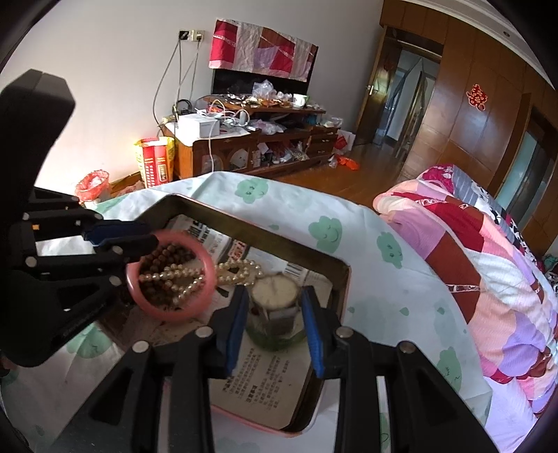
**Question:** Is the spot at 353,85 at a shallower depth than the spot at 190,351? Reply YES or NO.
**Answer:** NO

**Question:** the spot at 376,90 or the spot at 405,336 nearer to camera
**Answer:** Looks like the spot at 405,336.

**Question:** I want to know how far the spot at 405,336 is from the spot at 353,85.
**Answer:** They're about 2.84 meters apart.

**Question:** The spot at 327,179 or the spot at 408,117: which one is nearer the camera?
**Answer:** The spot at 327,179 sits closer.

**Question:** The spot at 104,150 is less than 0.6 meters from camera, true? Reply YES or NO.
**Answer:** NO

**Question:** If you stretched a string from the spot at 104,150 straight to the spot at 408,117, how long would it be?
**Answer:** Straight line: 4.77 meters.

